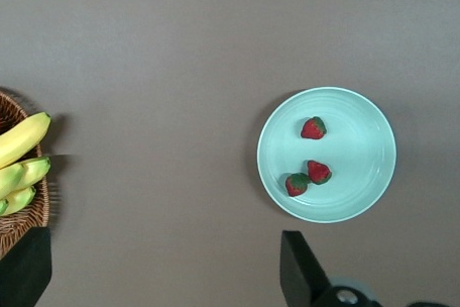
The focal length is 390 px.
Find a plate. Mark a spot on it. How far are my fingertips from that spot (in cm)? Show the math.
Where the fingertips would meet: at (166, 252), depth ≈ 16.4 cm
Plate: at (364, 150), depth ≈ 57.6 cm
Ahead = object depth − fingertip depth = 57.6 − 16.4 = 41.2 cm
Right of the fingertips ≈ 26.8 cm
Down from the fingertips ≈ 0.7 cm
Straight-line distance = √(ahead² + right² + down²) = √(41.2² + 26.8² + 0.7²) = 49.2 cm
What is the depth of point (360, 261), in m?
0.59
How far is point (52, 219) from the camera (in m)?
0.61
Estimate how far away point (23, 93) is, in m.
0.59
